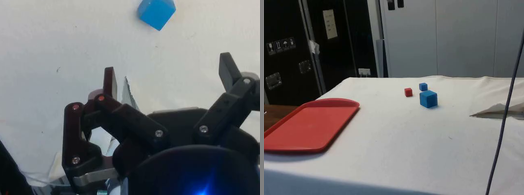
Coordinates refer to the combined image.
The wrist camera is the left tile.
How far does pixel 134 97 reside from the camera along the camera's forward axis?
2.391ft

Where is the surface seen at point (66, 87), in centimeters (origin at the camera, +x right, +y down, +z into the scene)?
(-15.1, -2.4, 70.3)

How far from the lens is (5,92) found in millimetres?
707

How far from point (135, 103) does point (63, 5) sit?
0.943ft

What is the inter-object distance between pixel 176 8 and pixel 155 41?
7.9cm

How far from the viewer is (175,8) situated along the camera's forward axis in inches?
21.42

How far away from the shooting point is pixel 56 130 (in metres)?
0.794

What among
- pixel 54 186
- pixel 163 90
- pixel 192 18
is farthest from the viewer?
pixel 54 186

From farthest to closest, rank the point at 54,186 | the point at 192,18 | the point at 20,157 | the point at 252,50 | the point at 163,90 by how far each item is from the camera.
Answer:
the point at 54,186, the point at 20,157, the point at 163,90, the point at 252,50, the point at 192,18

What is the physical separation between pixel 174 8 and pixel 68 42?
230 millimetres

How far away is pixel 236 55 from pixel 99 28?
0.302 meters

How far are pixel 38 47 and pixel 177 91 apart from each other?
0.334 meters

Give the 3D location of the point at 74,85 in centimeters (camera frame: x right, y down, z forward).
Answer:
(-13.0, -2.9, 70.0)

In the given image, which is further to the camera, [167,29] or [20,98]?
[20,98]

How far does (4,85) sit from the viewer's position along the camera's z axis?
2.281 ft

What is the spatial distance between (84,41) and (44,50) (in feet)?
0.298

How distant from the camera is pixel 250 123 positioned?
79.4 cm

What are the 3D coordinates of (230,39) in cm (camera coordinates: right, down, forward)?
(21.1, -12.1, 63.7)

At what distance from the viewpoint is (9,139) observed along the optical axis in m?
0.809

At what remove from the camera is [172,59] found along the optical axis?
66.4cm

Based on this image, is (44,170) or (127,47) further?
(44,170)

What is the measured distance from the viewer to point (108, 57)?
65.4 centimetres
